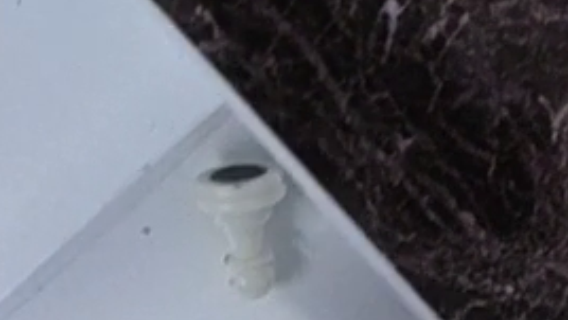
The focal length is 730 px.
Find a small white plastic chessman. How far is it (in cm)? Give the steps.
Pixel: (238, 191)
Endpoints: (241, 164), (241, 293)
Size in pixels = 293 - 164 = 129 px
True size ~ 2.4 cm
Depth = focal length * true size / size in pixels = 730 * 2.4 / 129 = 13.6 cm
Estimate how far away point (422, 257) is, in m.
0.13
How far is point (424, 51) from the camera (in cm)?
13.3
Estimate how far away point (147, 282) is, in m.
0.13
